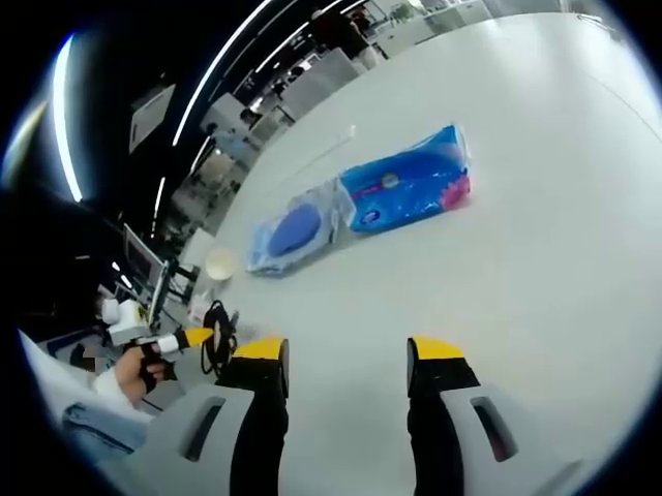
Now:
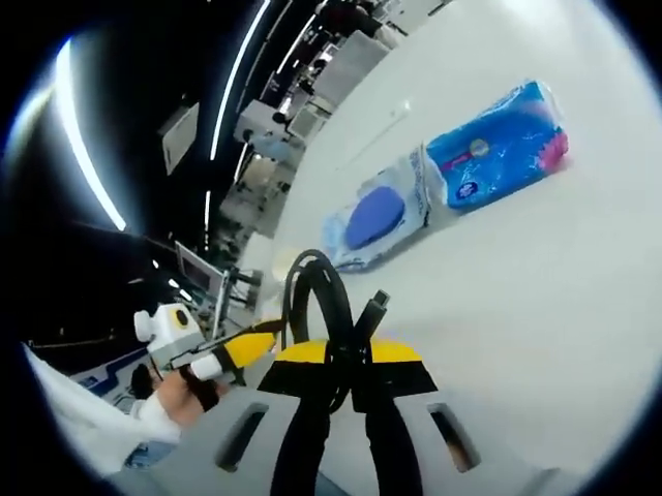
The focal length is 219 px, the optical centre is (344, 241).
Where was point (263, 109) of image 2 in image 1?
[233, 104]
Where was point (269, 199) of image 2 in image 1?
[220, 197]
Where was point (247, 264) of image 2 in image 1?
[188, 258]
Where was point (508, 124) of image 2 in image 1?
[421, 162]
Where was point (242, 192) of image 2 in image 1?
[196, 185]
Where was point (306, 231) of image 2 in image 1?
[241, 235]
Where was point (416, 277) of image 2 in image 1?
[316, 287]
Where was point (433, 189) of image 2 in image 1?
[342, 213]
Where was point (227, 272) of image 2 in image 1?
[167, 262]
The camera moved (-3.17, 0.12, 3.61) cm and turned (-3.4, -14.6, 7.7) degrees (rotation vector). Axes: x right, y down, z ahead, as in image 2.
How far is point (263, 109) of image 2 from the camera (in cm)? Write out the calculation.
Match in image 1: (233, 104)
Lens distortion: too large to triangulate
Depth ≈ 449.4 cm
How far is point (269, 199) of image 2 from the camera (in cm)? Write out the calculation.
Match in image 1: (220, 197)
Lens distortion: too large to triangulate
Depth ≈ 530.3 cm
